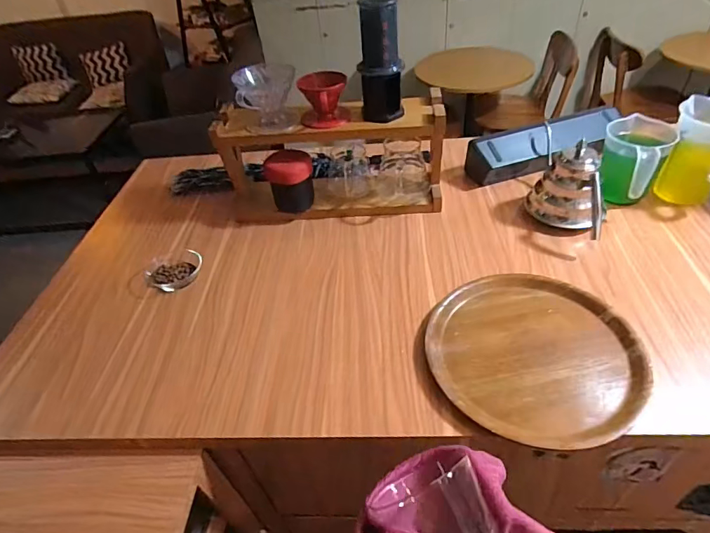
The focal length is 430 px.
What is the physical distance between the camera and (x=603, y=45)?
2.25 meters

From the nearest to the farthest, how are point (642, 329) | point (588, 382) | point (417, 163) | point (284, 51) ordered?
point (588, 382) → point (642, 329) → point (417, 163) → point (284, 51)

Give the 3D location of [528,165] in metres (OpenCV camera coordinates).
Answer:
(0.372, -0.216, 0.928)

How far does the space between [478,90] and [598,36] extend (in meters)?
0.63

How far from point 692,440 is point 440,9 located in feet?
7.30

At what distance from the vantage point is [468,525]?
1.051 feet

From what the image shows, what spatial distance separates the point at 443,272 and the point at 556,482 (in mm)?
364

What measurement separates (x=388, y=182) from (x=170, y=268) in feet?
1.49

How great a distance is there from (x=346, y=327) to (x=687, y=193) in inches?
27.90

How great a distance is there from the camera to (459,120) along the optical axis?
2348 mm

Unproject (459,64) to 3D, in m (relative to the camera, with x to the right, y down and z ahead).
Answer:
(0.564, -1.096, 2.345)

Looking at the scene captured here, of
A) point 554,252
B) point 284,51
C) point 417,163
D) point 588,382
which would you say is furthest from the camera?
point 284,51

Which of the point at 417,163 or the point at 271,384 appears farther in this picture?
the point at 417,163

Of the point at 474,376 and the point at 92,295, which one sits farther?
the point at 92,295

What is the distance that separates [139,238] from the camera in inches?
35.70

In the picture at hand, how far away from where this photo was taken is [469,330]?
0.66 metres

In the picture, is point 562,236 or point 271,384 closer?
point 271,384

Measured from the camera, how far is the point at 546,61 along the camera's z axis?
91.86 inches

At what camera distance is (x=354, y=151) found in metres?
0.99

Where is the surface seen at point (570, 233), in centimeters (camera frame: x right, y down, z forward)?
(39.8, -6.2, 80.2)

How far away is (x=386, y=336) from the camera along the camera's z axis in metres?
0.68

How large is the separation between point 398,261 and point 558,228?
1.021ft

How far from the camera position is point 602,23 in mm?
2215
